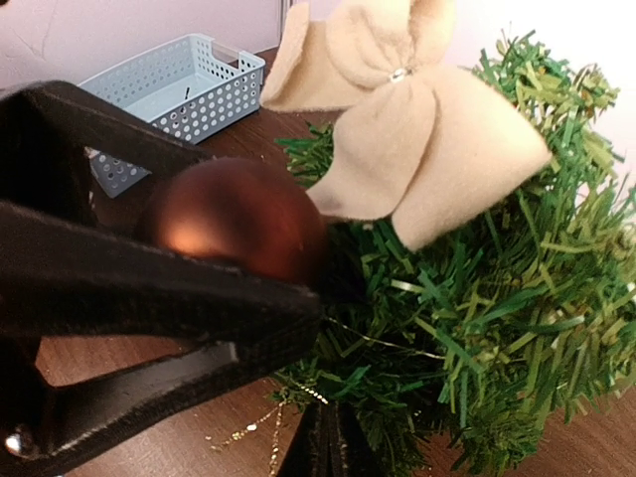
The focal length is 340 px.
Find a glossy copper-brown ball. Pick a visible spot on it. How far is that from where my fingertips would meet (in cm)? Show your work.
Where the fingertips would meet: at (328, 417), depth ≈ 9.2 cm
Glossy copper-brown ball: at (235, 211), depth ≈ 6.2 cm
Ahead = object depth - fingertip depth = 6.2 - 9.2 = -3.0 cm
Right of the fingertips ≈ -1.8 cm
Down from the fingertips ≈ -5.9 cm
Total distance = √(ahead² + right² + down²) = √((-3.0)² + (-1.8)² + (-5.9)²) = 6.9 cm
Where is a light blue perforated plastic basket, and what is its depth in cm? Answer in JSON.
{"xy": [193, 84], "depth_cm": 53.7}
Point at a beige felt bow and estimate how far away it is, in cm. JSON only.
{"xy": [431, 144], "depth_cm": 8.4}
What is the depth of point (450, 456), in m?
0.251
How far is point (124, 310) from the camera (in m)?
0.039
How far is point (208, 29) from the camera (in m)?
0.562
